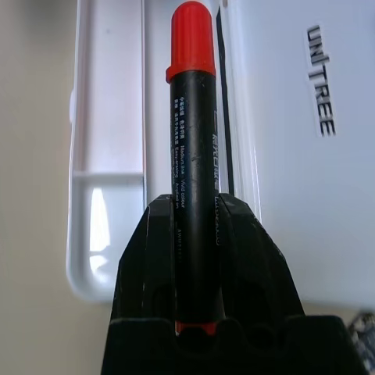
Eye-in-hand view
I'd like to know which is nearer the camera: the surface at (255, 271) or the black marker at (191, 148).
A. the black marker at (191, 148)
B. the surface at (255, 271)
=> B
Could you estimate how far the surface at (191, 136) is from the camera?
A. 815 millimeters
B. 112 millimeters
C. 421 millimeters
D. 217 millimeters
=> B
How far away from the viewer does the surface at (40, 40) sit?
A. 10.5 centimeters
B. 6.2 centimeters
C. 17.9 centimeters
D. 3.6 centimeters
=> C
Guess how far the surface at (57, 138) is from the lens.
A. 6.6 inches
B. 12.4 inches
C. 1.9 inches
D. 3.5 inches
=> A
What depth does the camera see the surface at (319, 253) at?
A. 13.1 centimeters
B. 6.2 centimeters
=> A
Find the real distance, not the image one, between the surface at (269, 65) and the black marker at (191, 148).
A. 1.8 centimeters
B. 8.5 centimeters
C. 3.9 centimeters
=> B
